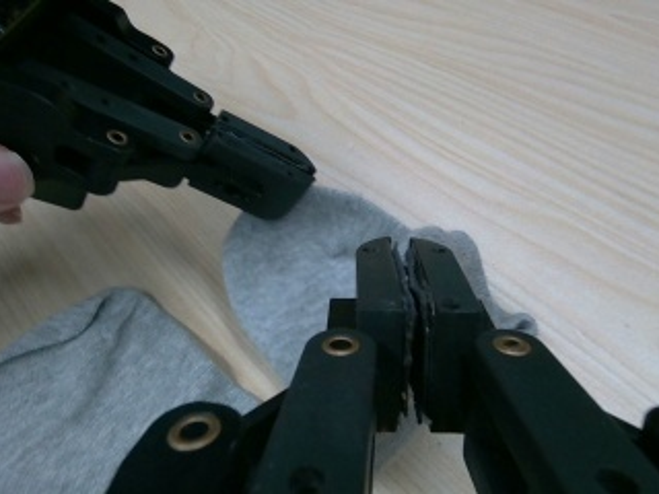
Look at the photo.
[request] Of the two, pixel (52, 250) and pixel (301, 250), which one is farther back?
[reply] Of pixel (52, 250) and pixel (301, 250), the more remote from the camera is pixel (52, 250).
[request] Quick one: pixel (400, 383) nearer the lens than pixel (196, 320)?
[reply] Yes
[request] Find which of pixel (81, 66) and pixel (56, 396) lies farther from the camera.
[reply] In this photo, of pixel (81, 66) and pixel (56, 396), the more distant one is pixel (56, 396).
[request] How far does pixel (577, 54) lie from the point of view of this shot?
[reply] The estimated depth of pixel (577, 54) from the camera is 24.8 centimeters.
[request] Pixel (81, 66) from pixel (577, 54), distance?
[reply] The distance of pixel (81, 66) from pixel (577, 54) is about 25.0 centimeters.
